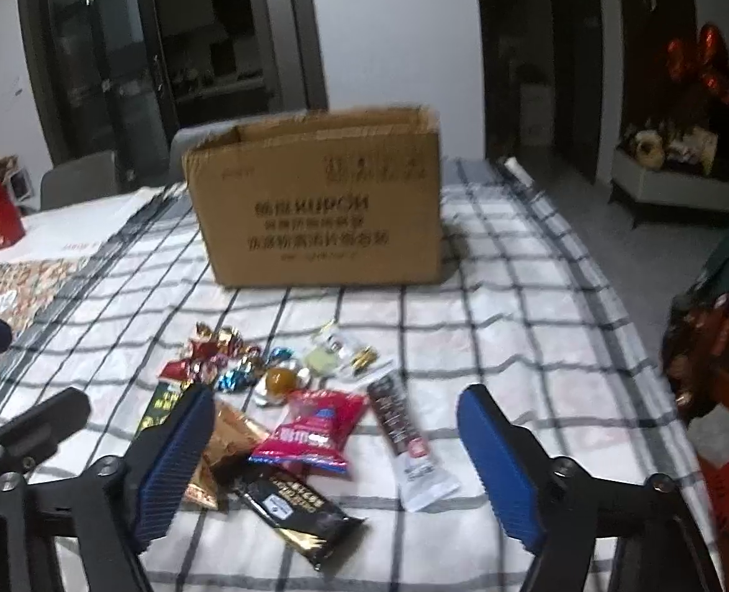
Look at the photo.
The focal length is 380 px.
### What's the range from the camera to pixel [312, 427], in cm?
22

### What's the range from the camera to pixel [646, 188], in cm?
169

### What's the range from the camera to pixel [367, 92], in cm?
130

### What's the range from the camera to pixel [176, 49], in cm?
293

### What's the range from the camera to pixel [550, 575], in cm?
5

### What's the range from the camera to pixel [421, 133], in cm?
28

